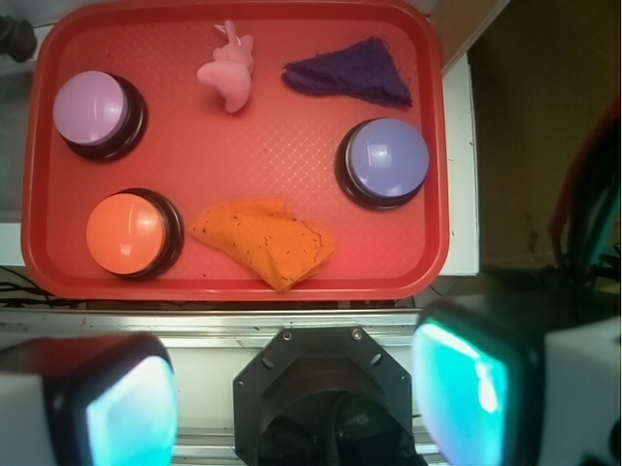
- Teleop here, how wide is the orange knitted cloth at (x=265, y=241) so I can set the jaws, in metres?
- 0.068 metres
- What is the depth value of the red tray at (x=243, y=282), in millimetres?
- 303 millimetres
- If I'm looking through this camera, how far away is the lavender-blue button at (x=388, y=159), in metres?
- 0.283 metres
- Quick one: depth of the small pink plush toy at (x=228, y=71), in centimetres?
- 27.2 centimetres
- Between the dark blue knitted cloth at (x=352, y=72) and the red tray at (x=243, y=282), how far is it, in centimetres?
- 22.7 centimetres
